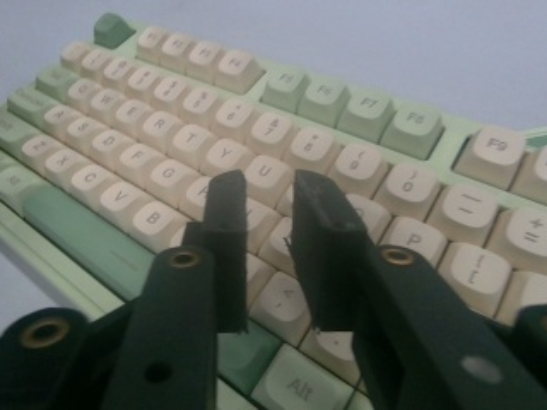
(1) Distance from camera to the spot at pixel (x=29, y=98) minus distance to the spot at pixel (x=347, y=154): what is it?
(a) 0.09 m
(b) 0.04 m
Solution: b
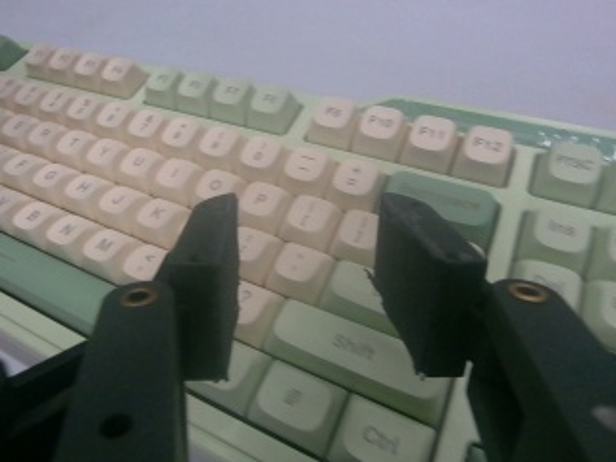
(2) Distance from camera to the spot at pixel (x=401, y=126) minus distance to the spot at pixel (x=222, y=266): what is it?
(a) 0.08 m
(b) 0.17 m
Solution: a
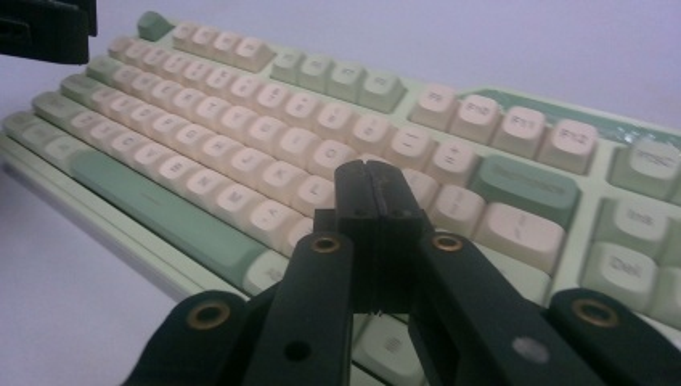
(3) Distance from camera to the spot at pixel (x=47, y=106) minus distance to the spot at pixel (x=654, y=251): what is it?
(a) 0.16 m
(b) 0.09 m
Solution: b
